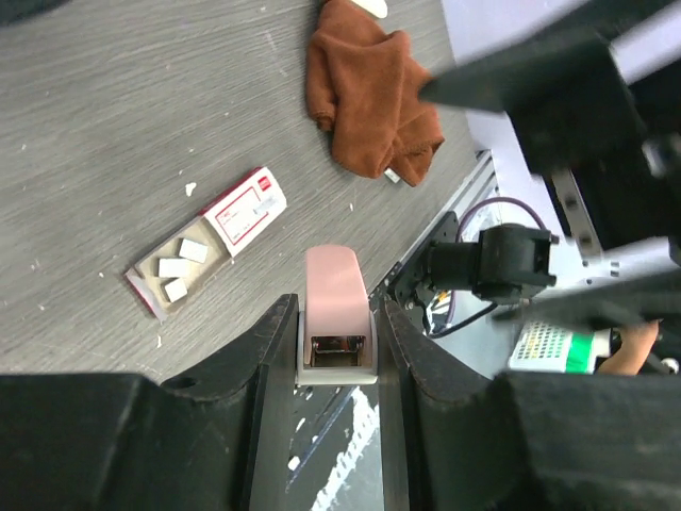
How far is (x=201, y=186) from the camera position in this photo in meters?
0.300

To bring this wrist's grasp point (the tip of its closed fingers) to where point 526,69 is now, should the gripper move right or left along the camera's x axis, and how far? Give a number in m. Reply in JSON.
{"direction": "right", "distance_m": 0.074}

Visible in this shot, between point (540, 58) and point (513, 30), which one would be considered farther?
point (513, 30)

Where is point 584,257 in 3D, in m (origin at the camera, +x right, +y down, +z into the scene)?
(0.118, 0.000, 0.201)

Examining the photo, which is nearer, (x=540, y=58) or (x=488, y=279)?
(x=540, y=58)

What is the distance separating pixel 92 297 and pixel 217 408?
0.746ft

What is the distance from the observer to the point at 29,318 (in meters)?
0.219

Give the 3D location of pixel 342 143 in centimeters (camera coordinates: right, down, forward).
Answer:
(0.1, -10.8, 39.5)

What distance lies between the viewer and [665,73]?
17.5cm

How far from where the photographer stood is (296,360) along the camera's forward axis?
0.134 m

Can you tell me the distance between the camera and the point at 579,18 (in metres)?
0.159

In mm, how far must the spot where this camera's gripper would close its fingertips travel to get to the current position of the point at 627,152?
150

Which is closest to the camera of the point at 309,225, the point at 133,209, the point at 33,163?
the point at 33,163

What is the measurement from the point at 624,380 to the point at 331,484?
1.402 ft

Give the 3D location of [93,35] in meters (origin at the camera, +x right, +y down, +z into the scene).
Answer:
(-0.146, -0.131, 0.243)

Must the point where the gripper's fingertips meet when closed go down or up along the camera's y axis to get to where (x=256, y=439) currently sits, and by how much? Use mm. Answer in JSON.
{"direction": "down", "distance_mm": 19}

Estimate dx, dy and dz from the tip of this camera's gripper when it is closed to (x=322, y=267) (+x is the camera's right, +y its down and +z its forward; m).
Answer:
(-0.005, -0.013, 0.013)

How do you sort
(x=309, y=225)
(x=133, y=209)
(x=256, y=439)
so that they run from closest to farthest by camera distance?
(x=256, y=439), (x=133, y=209), (x=309, y=225)

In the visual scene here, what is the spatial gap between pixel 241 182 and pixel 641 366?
1.421 meters

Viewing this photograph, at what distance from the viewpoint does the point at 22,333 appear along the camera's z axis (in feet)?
0.712

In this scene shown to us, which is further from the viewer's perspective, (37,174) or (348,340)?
(37,174)

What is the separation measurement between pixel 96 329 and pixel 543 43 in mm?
268

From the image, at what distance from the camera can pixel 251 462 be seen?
7.8cm

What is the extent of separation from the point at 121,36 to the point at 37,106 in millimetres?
71

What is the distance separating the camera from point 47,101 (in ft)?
0.740

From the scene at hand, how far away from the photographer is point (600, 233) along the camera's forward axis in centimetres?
20.1

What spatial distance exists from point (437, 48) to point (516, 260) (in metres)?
0.342
